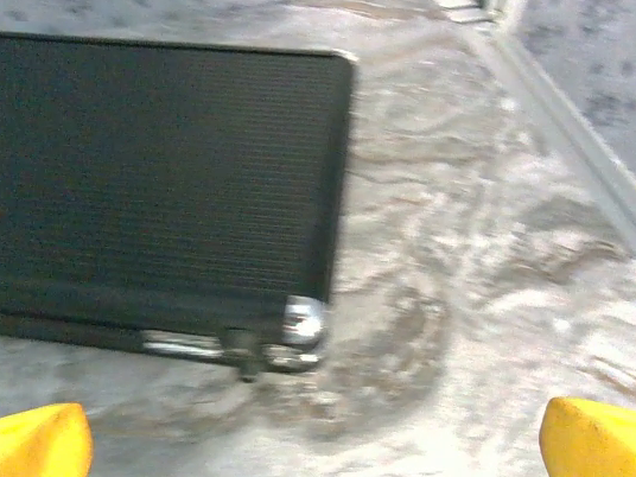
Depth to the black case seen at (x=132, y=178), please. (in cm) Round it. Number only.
24
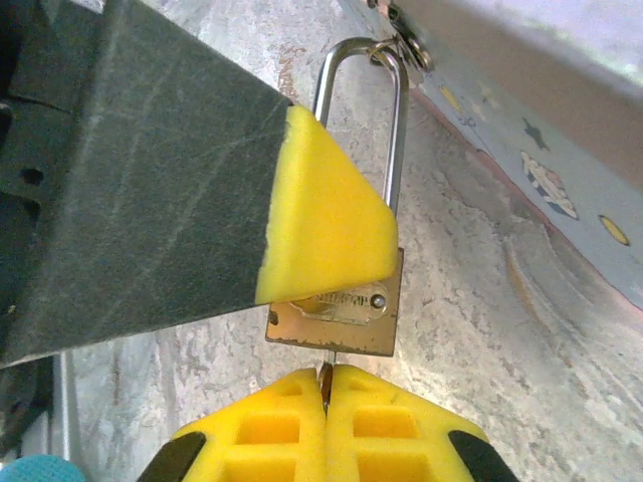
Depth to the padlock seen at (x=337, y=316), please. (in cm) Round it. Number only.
9
